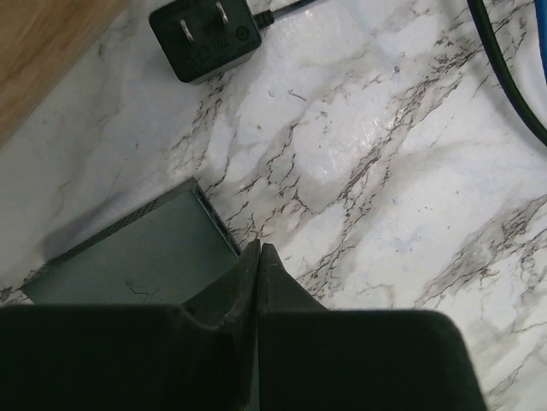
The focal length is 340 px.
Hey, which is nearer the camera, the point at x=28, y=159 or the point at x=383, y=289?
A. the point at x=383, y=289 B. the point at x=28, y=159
B.

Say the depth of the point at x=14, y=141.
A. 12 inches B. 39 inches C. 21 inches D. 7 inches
D.

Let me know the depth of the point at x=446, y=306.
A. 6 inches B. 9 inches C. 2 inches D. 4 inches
B.

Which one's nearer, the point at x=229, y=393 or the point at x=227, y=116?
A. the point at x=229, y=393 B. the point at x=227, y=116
A.

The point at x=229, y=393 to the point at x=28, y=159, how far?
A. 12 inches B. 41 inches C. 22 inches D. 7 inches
D.

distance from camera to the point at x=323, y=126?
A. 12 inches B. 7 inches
B.

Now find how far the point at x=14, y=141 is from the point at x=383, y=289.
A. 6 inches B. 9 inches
B.

